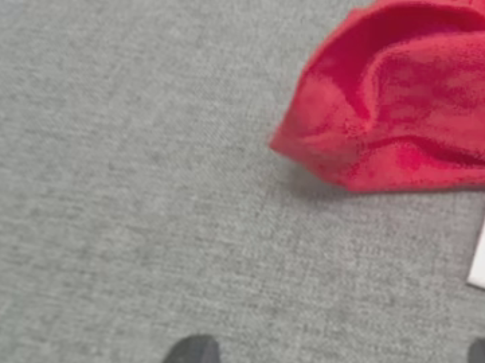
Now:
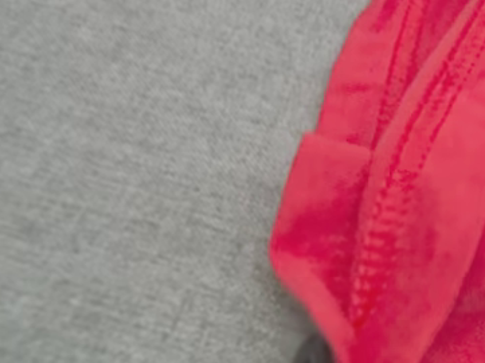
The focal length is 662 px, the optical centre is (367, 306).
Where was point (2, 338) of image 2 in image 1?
[148, 223]
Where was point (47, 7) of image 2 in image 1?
[144, 17]
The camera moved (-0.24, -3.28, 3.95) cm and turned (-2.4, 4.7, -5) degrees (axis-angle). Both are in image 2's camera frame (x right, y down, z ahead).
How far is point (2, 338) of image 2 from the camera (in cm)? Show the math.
Same point in image 1: (148, 223)
Lens distortion: small
Without the rotation = (148, 223) rotated by (2.4, -4.7, 5) degrees = (94, 170)
Parallax in y = 170 - 338 = -168 px
Pixels from centre = 170 - 306 = -136 px
Depth = (focal length * move down - pixels from centre * move ahead) / parallax = (662 * (-3.28) - (-136) * 3.95) / (-168) = (-2171.36 - (-537.2)) / (-168) = -1634.16 / (-168) = 9.7 cm
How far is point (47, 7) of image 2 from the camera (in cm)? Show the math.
Same point in image 1: (144, 17)
Lens distortion: small
Without the rotation = (144, 17) rotated by (2.4, -4.7, 5) degrees = (105, -48)
Parallax in x = 105 - 47 = 58 px
Pixels from centre = 105 - 367 = -262 px
Depth = (focal length * move right - pixels from centre * move ahead) / parallax = (662 * (-0.24) - (-262) * 3.95) / 58 = (-158.88 - (-1034.9)) / 58 = 876.02 / 58 = 15.1 cm
